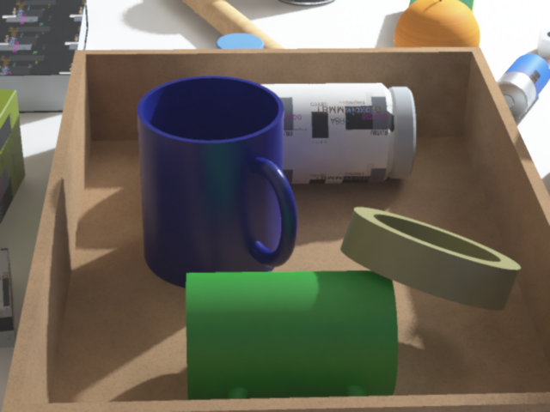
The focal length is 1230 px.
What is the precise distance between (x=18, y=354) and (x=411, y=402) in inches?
7.54

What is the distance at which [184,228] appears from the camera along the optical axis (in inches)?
29.57

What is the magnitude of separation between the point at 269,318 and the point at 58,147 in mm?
212

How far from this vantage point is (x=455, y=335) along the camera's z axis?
73.8cm

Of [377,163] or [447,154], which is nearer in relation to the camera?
[377,163]

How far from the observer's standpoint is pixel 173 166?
73.1 cm

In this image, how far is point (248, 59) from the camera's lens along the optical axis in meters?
0.907

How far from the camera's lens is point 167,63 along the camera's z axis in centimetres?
90.5

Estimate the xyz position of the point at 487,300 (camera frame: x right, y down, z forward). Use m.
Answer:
(0.114, 0.051, 0.664)

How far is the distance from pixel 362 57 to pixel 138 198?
0.197 metres

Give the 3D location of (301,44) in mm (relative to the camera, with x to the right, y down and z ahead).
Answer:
(23, -144, 1100)

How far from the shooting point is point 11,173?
0.859m

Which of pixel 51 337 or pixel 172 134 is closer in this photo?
pixel 51 337

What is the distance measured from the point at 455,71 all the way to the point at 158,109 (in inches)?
9.99

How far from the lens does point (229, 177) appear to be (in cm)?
73.1

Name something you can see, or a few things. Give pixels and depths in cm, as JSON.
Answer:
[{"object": "battery", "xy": [523, 82], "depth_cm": 97.0}]

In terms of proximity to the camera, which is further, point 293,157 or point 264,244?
point 293,157

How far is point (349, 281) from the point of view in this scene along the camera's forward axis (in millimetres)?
662
